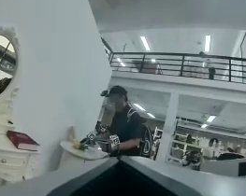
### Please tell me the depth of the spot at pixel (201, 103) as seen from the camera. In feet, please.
14.6 ft

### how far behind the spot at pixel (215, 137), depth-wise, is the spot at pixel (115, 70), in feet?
3.8 ft

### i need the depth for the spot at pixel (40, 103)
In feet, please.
4.5 ft

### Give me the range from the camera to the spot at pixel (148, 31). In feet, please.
18.2 ft

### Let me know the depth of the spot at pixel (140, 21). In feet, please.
17.4 ft

